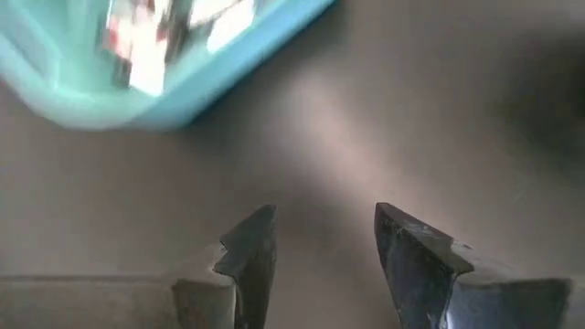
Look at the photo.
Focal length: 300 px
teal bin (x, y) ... (82, 100)
